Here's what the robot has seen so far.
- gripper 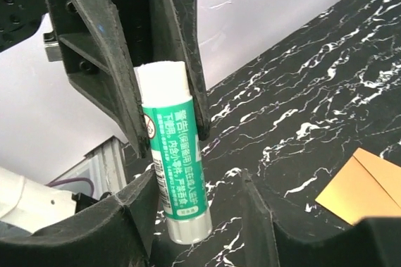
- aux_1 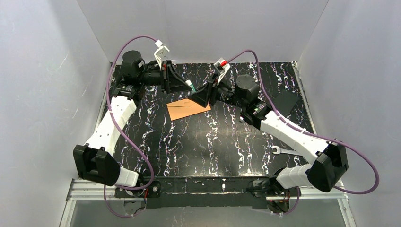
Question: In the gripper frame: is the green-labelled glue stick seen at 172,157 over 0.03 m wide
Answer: no

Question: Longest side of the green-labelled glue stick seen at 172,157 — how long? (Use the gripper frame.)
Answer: around 0.075 m

